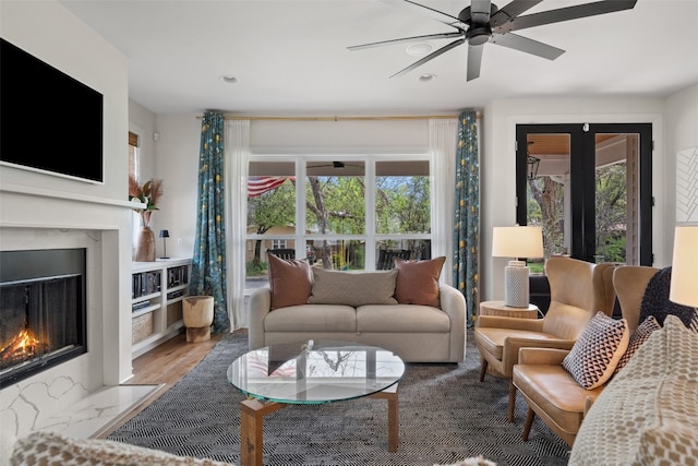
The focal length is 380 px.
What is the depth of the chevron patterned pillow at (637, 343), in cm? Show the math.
Edges: (660, 325), (614, 375)
Physical span ≈ 32.2 cm
Apparent span = √((660 - 614)² + (375 - 325)²) = 68 px
Distance from the camera = focal length × physical span / apparent span = 380 × 32.2 / 68 = 179.9 cm
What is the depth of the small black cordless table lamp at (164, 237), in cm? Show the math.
Edges: (164, 229), (164, 258)
Physical span ≈ 35.3 cm
Apparent span = 258 - 229 = 29 px
Distance from the camera = focal length × physical span / apparent span = 380 × 35.3 / 29 = 462.6 cm
